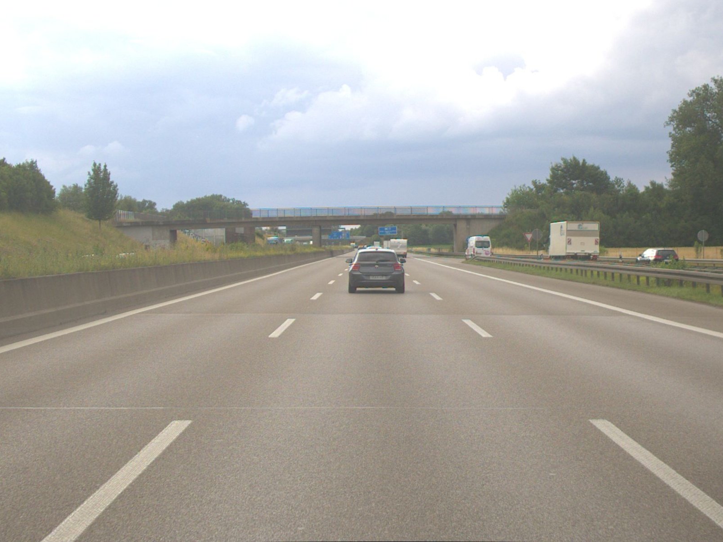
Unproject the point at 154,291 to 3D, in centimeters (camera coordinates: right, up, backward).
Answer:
(-527, -52, -3948)

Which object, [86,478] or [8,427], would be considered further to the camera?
[8,427]

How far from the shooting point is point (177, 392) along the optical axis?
15.5m

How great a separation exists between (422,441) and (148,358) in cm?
877

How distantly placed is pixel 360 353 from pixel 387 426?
8360 mm

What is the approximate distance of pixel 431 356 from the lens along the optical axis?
2045cm

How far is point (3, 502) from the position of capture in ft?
29.6

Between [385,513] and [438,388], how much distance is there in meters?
7.58

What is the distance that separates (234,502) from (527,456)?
2.88 meters

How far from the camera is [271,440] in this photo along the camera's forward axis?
1190 centimetres

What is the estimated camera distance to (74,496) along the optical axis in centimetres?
930

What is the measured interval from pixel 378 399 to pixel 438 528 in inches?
268

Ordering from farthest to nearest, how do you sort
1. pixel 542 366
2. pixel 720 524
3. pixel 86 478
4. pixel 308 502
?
pixel 542 366
pixel 86 478
pixel 308 502
pixel 720 524

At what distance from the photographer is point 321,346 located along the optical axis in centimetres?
2251

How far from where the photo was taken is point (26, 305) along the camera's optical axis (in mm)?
25991

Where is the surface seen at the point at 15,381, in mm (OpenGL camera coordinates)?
(-3750, -1194, -16822)

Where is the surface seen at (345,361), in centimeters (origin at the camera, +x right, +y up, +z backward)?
(-21, -112, -1943)

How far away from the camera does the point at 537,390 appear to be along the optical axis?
15.9 metres

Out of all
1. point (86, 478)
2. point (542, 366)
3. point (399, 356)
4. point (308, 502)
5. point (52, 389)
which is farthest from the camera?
point (399, 356)

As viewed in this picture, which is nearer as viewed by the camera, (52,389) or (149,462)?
(149,462)

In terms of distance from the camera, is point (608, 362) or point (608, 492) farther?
point (608, 362)

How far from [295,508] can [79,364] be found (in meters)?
10.5

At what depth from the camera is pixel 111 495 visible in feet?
30.4
